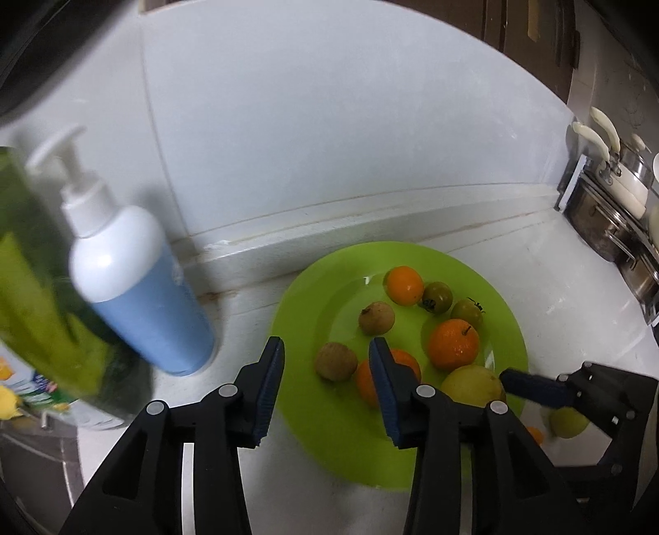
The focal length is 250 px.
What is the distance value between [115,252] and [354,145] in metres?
0.18

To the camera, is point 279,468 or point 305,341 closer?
point 279,468

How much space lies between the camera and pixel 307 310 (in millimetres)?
200

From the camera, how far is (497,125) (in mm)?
212

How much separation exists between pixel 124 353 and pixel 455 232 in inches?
14.92

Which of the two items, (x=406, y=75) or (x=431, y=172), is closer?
(x=406, y=75)

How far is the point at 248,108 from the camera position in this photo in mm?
136

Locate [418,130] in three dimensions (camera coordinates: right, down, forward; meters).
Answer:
(0.085, -0.138, 0.194)

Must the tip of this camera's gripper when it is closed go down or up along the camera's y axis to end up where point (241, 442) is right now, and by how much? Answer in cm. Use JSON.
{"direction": "down", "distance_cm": 1.7}

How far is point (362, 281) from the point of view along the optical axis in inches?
9.06

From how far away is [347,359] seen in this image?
0.532ft

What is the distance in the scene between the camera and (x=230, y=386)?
79 millimetres

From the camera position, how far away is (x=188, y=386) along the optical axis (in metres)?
0.17

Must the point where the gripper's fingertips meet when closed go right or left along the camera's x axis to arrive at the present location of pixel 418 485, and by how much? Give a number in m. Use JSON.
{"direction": "right", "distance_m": 0.022}

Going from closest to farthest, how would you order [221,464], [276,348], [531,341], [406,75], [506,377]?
[221,464] < [276,348] < [506,377] < [406,75] < [531,341]

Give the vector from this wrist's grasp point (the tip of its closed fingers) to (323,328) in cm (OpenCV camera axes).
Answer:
(-0.2, 0.4, 6.7)

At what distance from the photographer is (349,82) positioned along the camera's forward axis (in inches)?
5.69

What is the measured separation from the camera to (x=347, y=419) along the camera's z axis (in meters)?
0.15

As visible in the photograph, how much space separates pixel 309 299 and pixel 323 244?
2.30 inches

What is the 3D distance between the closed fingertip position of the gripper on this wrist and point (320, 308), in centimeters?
7.7

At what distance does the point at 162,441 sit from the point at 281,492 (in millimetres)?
118

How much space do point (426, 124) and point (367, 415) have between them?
0.819 feet

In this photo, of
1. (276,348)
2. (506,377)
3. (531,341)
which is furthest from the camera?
(531,341)

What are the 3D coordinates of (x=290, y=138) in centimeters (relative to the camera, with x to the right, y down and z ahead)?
(-2.7, -10.4, 16.5)

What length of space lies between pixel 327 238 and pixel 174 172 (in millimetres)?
147

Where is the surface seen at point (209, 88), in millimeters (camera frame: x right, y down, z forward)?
(-74, -121, 114)

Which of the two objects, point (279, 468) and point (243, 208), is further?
point (243, 208)
